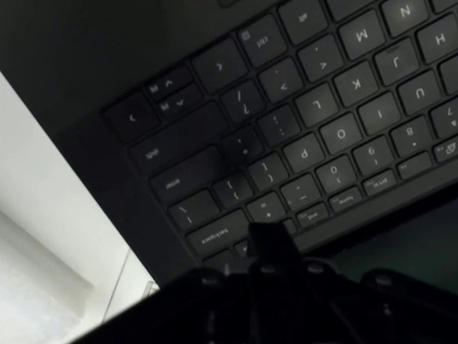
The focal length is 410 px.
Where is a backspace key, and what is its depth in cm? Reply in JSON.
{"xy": [217, 232], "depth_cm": 21.1}
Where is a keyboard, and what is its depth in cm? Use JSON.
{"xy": [340, 102], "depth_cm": 18.5}
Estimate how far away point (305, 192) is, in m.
0.204
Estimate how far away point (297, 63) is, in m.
0.178
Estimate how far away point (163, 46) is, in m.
0.168
